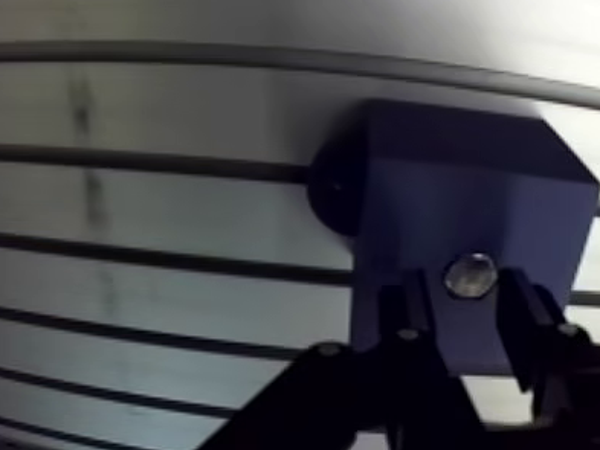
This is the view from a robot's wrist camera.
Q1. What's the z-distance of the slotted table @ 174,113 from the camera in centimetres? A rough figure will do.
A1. 25

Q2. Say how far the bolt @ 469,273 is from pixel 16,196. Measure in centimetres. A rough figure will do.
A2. 22

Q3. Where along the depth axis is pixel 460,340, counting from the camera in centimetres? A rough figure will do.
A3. 19

